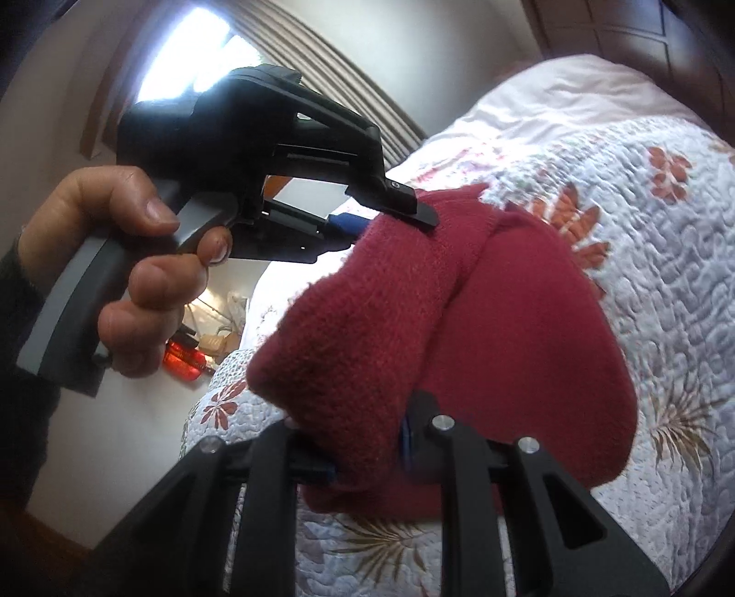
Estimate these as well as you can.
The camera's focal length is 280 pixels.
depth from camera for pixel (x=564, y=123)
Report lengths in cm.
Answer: 44.4 cm
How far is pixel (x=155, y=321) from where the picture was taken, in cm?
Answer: 7.7 cm
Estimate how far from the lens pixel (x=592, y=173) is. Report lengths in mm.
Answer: 206 mm
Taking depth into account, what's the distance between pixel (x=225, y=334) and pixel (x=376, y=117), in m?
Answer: 2.611 m
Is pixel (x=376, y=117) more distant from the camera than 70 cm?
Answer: yes
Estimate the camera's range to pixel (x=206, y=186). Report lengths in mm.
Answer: 94 mm
